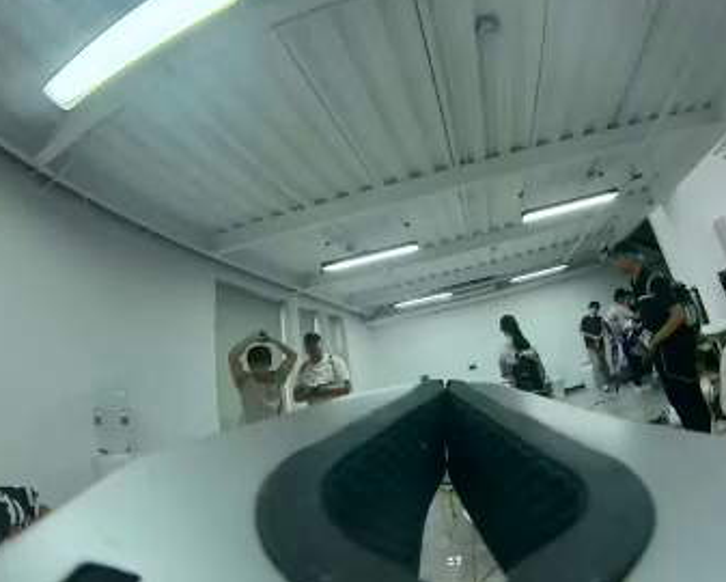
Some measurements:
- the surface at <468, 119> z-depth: 2.15 meters
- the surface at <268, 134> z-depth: 2.20 meters
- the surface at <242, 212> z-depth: 3.29 meters
